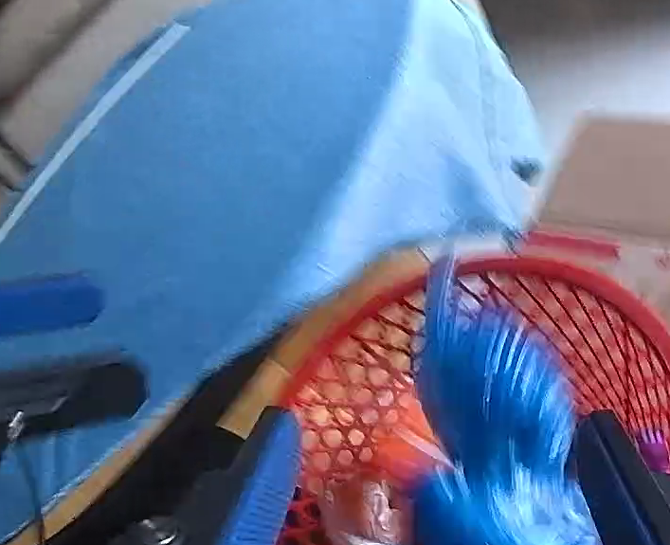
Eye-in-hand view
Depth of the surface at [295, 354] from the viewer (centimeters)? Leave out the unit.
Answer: 34.4
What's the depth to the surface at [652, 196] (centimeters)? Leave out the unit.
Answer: 41.5
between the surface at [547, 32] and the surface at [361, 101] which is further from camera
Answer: surface at [547, 32]
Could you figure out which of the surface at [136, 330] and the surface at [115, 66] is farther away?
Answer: surface at [115, 66]
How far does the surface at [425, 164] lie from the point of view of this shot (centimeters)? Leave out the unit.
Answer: 37.7
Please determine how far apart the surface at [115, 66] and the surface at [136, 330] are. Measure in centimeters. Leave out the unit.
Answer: 77.1
